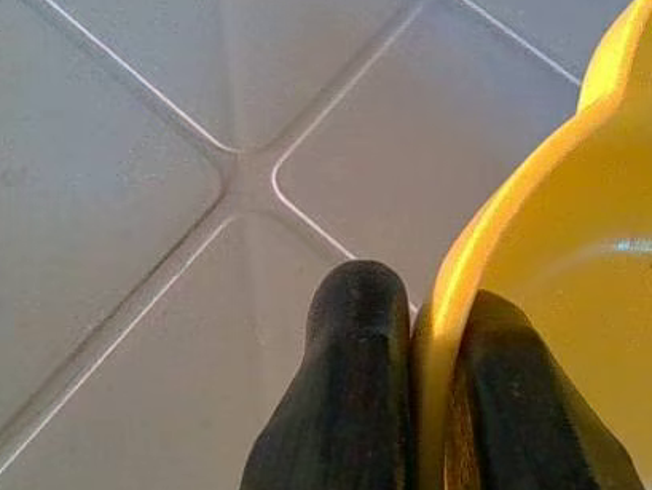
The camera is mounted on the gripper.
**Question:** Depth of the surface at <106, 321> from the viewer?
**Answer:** 136 millimeters

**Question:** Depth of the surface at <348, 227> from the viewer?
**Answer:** 160 millimeters

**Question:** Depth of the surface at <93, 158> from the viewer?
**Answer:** 157 millimeters

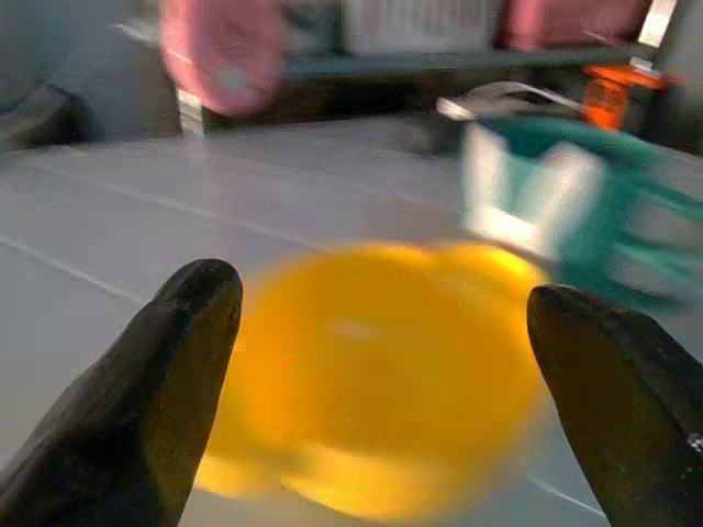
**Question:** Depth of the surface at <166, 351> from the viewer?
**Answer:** 65 millimeters

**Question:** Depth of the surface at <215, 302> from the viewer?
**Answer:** 84 millimeters

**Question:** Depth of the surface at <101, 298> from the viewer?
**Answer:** 267 millimeters

